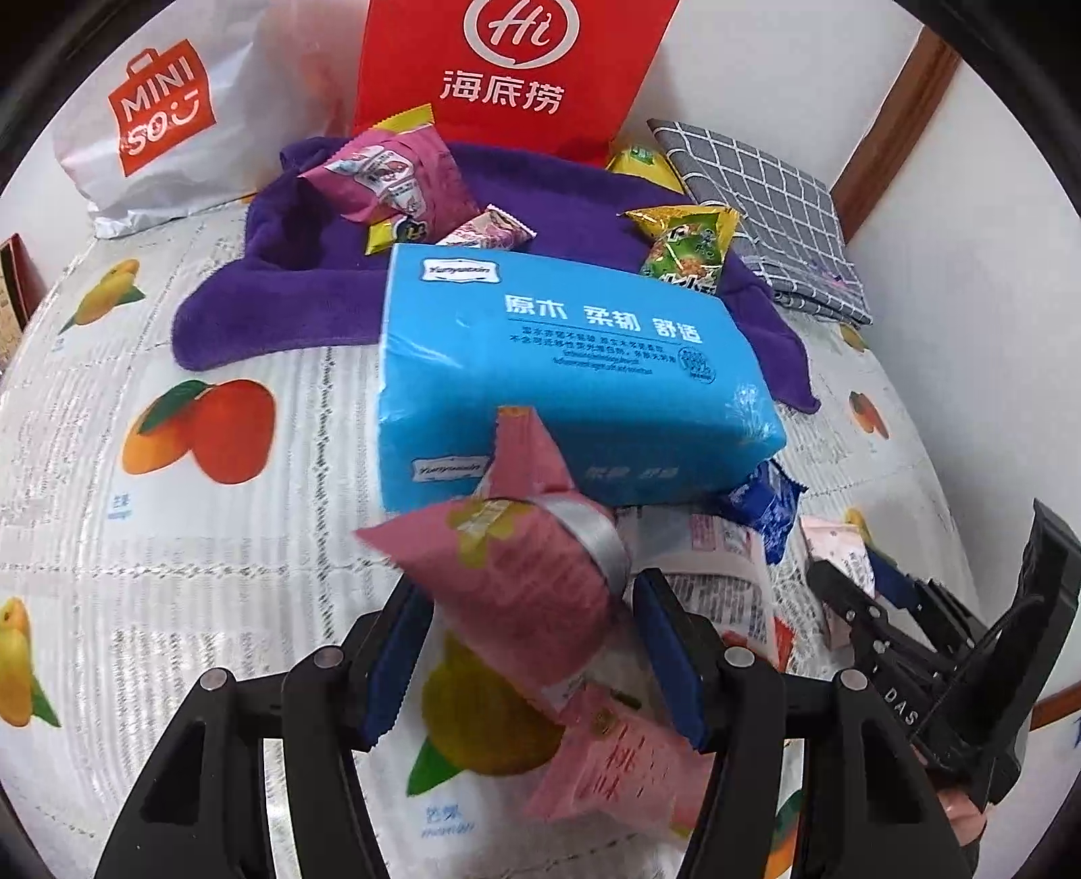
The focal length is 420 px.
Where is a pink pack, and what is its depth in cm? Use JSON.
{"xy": [505, 562], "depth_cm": 8.0}
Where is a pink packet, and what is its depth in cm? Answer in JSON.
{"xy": [380, 175], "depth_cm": 15.4}
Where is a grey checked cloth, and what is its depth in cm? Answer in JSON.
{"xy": [790, 239], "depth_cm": 36.5}
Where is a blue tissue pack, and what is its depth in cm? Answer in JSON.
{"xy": [640, 373], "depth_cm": 12.8}
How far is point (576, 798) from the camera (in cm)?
9.4
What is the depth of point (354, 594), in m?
0.13
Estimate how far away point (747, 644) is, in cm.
12.2
